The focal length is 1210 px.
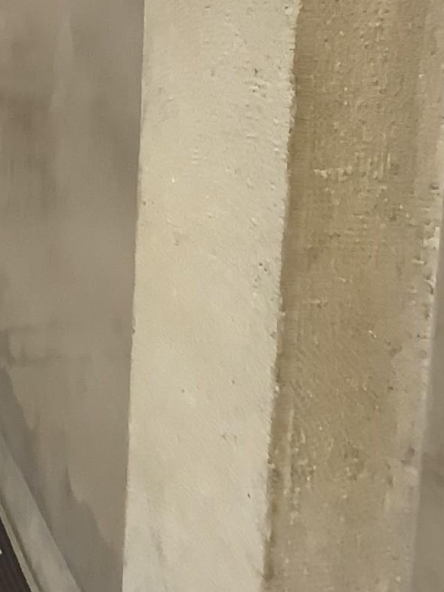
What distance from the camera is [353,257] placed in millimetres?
1249

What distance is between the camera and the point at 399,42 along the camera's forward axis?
1221 mm

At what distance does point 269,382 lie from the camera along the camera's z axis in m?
1.27

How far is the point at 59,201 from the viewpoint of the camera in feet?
9.71

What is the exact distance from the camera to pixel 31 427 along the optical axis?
3.42 meters

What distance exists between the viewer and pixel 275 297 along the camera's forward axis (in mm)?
1244

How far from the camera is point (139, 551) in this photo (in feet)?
5.62

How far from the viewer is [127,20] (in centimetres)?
234

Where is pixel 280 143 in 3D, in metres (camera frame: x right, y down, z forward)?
(0.06, -0.15, 1.21)

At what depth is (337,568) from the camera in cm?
132
